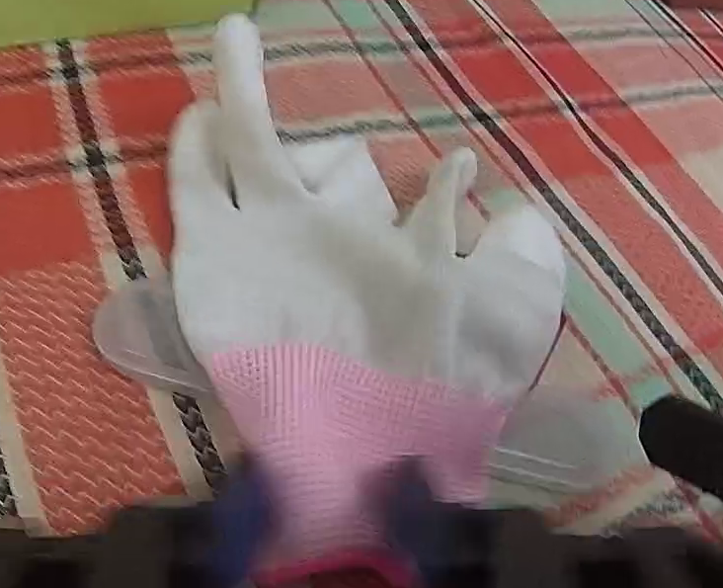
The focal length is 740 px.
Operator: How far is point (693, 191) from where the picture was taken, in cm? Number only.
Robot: 29.9
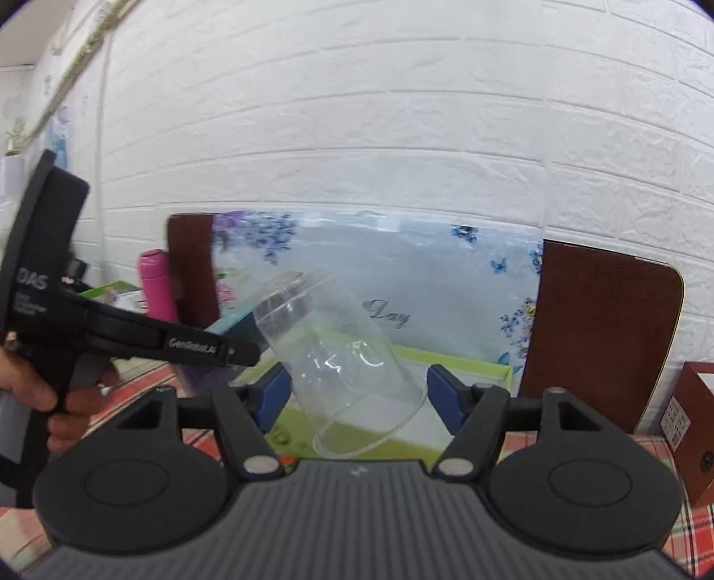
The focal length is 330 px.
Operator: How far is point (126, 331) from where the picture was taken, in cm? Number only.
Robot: 11.9
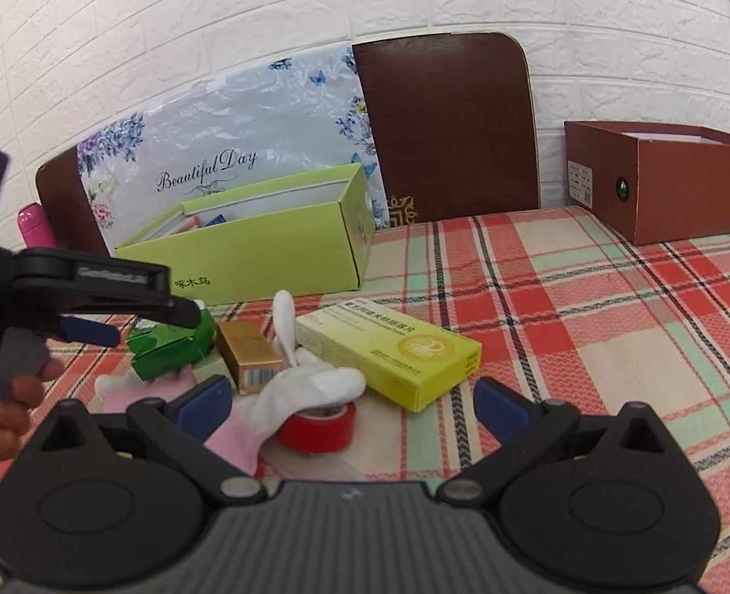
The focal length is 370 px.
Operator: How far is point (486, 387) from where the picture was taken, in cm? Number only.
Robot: 11.9
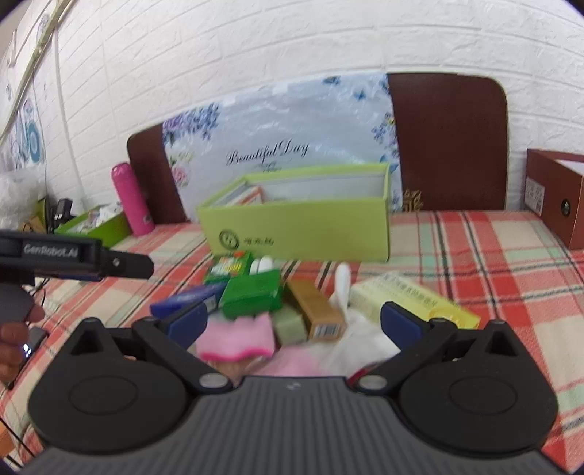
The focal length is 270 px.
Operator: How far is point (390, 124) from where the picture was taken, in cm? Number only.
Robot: 39.8
